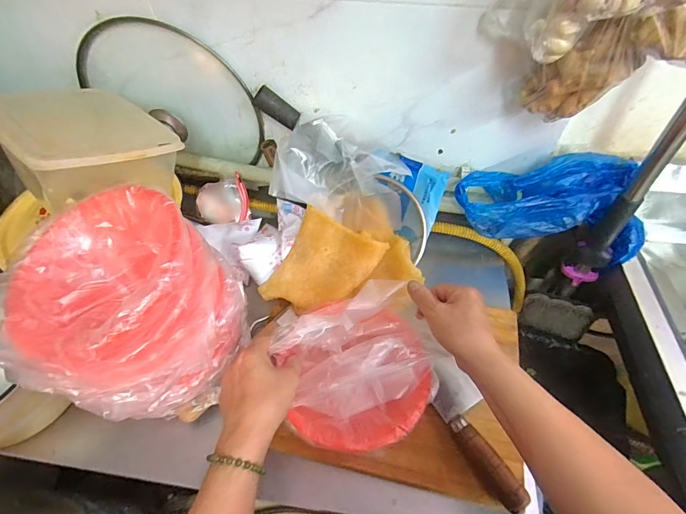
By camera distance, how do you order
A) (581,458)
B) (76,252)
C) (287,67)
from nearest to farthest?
(581,458) → (76,252) → (287,67)

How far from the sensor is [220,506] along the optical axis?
0.984ft

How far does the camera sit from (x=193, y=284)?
355 mm

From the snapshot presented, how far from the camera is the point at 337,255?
20.27 inches

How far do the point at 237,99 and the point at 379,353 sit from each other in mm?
454

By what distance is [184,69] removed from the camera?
0.563m

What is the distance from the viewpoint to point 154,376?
353 mm

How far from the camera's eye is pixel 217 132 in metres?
0.639

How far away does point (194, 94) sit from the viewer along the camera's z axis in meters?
0.592

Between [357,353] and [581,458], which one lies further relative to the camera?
[357,353]

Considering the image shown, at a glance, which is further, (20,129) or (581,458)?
(20,129)

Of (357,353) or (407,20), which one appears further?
(407,20)

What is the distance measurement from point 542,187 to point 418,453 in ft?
1.332

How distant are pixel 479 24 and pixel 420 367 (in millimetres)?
430

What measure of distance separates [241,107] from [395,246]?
13.33 inches

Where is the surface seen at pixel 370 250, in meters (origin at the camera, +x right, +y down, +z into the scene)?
(0.038, -0.010, 0.511)

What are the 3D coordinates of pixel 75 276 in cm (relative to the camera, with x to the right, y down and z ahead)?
(-26.4, 1.9, 35.9)

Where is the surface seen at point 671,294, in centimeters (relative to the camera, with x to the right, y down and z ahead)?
(49.0, 5.6, 54.4)

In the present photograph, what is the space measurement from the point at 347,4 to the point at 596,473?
1.826 ft

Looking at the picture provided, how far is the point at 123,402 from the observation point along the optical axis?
13.16 inches

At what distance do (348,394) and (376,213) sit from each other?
0.849ft

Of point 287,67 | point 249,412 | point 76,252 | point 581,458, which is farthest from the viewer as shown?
point 287,67

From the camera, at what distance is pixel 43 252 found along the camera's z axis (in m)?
0.373
